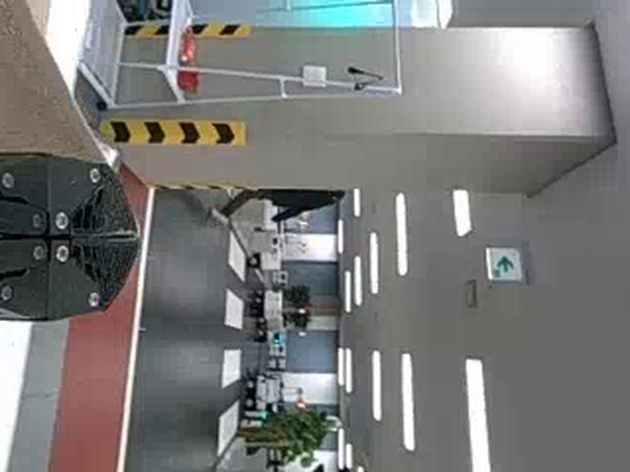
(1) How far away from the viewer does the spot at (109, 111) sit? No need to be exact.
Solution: ~221 centimetres
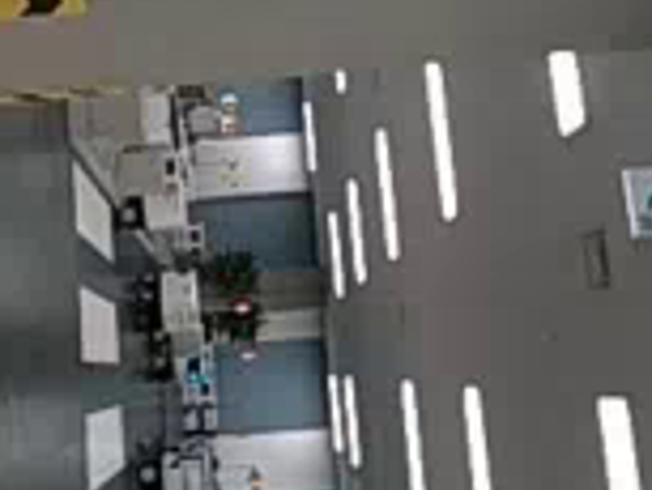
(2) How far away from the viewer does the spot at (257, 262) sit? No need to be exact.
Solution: ~1194 centimetres
